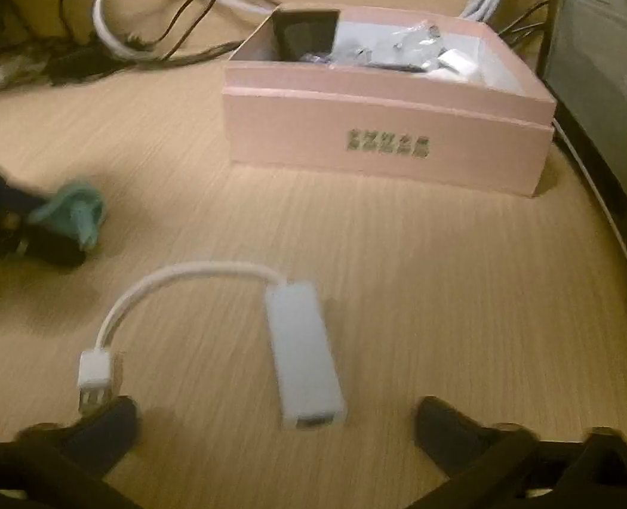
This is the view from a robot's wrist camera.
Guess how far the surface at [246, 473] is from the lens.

about 135 millimetres

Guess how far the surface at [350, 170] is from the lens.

about 275 millimetres

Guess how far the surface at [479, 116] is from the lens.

about 239 millimetres

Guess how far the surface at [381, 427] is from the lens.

about 150 millimetres

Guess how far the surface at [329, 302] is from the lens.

about 195 millimetres

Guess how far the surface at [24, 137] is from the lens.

about 335 millimetres

